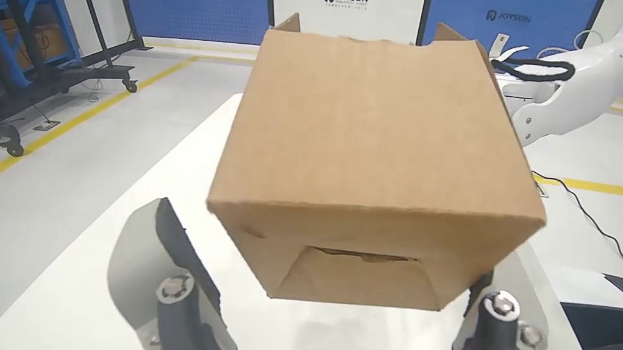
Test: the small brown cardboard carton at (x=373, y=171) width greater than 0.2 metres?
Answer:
No
